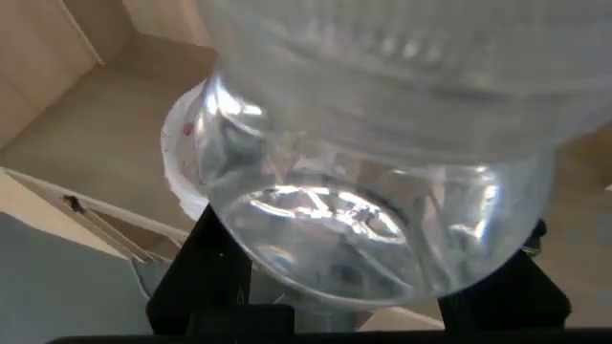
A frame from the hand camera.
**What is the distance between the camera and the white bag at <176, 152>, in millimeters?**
The depth is 559 mm.

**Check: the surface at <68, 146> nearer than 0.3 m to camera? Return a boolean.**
False

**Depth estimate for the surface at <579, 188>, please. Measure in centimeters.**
It's about 58.8 cm away.

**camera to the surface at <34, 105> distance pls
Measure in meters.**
Around 0.671 m.

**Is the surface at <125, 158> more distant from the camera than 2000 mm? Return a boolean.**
False

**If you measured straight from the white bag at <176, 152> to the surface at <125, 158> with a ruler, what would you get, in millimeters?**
I'd say 170 mm.

